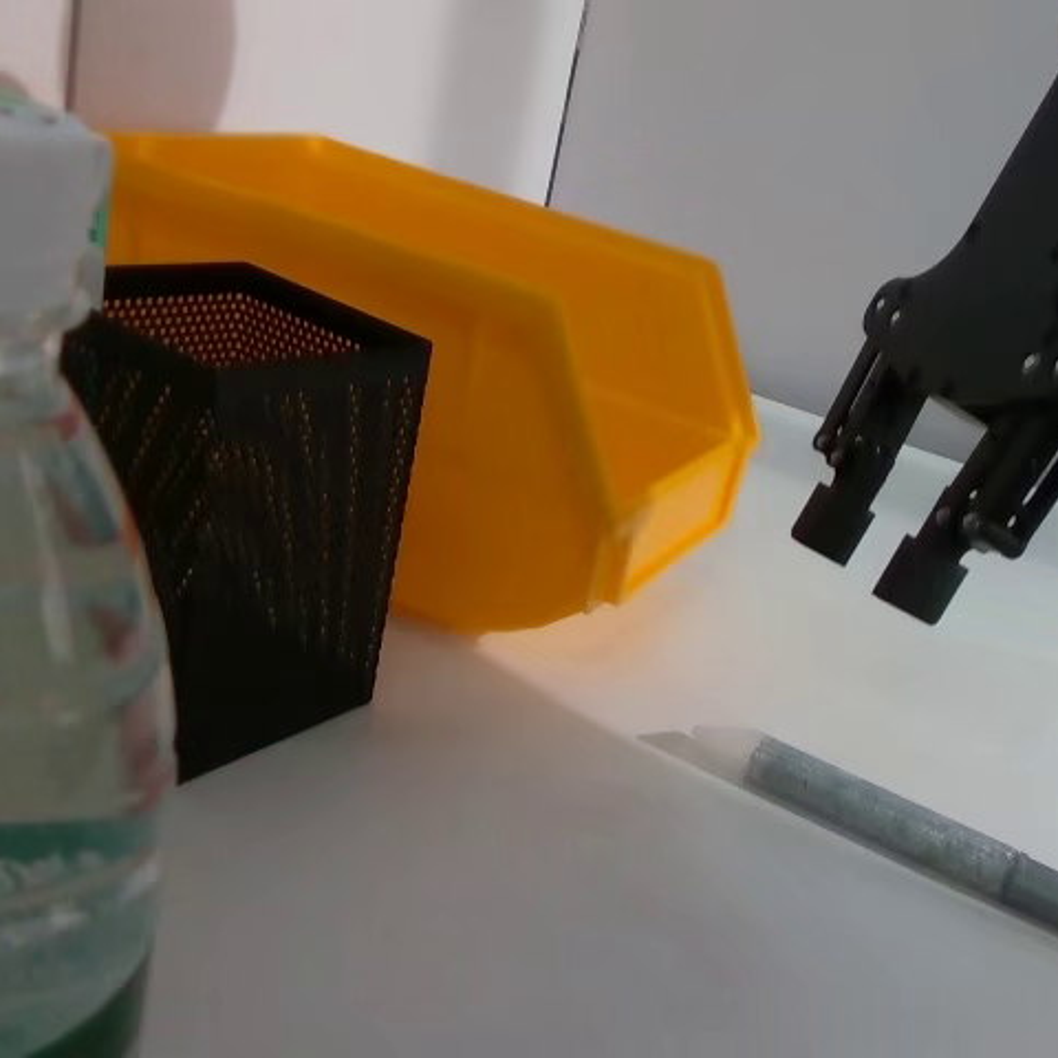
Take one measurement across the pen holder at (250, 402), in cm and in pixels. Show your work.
Physical size ≈ 12.8 cm
Edge pixels: (220, 265), (347, 710)
Apparent size = √((347 - 220)² + (710 - 265)²) = 463 px
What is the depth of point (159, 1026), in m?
0.261
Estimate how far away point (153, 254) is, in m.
0.431
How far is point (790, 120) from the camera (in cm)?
79.6
